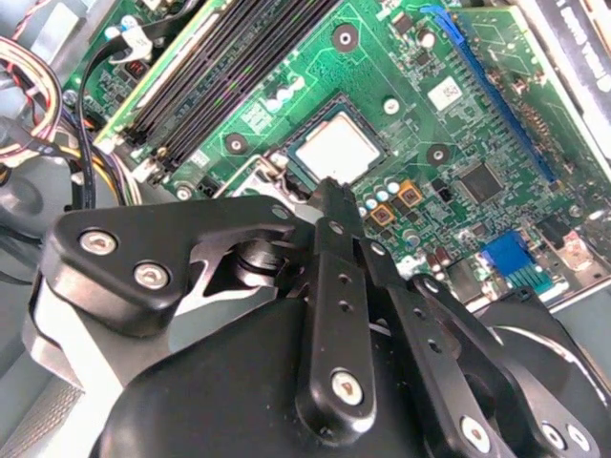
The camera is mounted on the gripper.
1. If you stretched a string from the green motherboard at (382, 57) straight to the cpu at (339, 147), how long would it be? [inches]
1.8 in or so.
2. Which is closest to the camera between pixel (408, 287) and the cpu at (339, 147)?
Pixel (408, 287), by the look of it.
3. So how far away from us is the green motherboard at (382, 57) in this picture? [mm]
Somewhere near 175 mm.
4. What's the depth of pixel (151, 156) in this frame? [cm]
Depth: 19.2 cm.
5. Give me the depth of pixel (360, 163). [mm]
Somewhere near 195 mm.
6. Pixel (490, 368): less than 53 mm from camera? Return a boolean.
False
